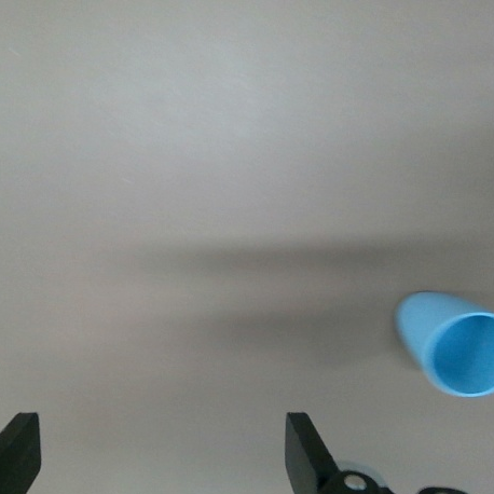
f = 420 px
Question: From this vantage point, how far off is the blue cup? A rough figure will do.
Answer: 407 mm.

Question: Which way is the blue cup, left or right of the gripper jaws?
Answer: Right.

